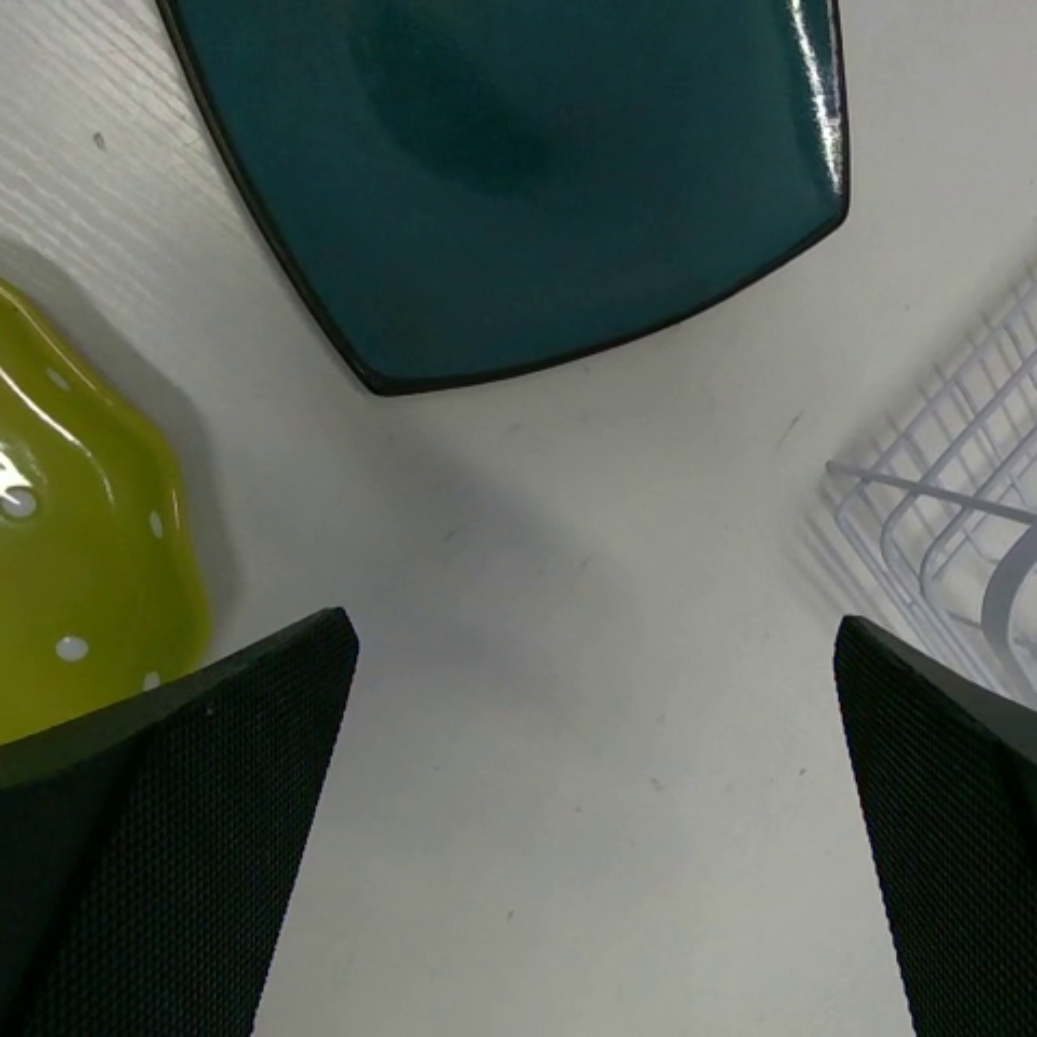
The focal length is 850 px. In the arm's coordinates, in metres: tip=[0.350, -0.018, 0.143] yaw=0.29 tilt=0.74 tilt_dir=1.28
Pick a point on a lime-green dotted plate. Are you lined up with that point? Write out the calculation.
Lime-green dotted plate: at (72, 605)
Where the gripper would land if lowered vertically: (416, 471)
Error right in the picture ≈ -0.097 m
Error up in the picture ≈ -0.026 m
Picture right, in the arm's axes = (cos(yaw), sin(yaw)) = (cos(0.29), sin(0.29)) = (0.958, 0.286)
Picture up, in the arm's axes = (-sin(yaw), cos(yaw)) = (-0.286, 0.958)
Move = error right × picture right + error up × picture up = -0.097 × (0.958, 0.286) + (-0.026) × (-0.286, 0.958) = (-0.085, -0.053) m
New position = tip + move = (0.350, -0.018) + (-0.085, -0.053) = (0.265, -0.071) m
Length of the move = √((-0.085)² + (-0.053)²) = 0.100 m
Lined up (within 0.02 m)? 0.100 ≥ 0.02, so no
